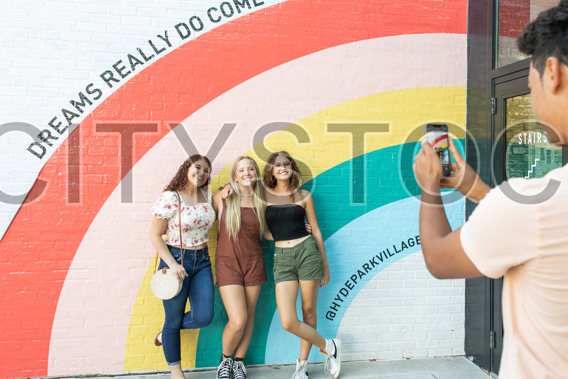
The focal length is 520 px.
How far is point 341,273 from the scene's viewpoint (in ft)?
14.1

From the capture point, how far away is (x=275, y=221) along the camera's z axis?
394 centimetres

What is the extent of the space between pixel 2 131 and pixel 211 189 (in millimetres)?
1565

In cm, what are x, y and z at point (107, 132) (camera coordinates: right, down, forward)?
(-134, -44, 404)

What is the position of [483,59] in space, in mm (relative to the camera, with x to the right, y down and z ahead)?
(1637, -1066, 4134)

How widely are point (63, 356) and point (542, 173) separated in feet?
12.3

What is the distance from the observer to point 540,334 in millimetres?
1008

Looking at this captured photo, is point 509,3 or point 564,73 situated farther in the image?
point 509,3

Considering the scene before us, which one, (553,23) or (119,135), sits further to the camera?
(119,135)

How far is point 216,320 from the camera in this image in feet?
13.7

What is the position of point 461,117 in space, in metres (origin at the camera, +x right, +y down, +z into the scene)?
(1.53, -0.62, 4.37)

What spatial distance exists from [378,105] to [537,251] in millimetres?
3448

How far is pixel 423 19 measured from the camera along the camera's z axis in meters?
4.30

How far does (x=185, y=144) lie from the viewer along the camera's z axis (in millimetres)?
4091

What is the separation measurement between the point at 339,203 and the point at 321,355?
125 centimetres

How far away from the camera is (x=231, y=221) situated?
12.8 ft

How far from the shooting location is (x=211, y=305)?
387 centimetres

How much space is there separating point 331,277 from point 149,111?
196cm

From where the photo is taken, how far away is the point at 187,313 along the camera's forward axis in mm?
3909

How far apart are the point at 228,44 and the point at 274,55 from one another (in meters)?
0.37

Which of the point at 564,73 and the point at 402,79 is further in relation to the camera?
the point at 402,79
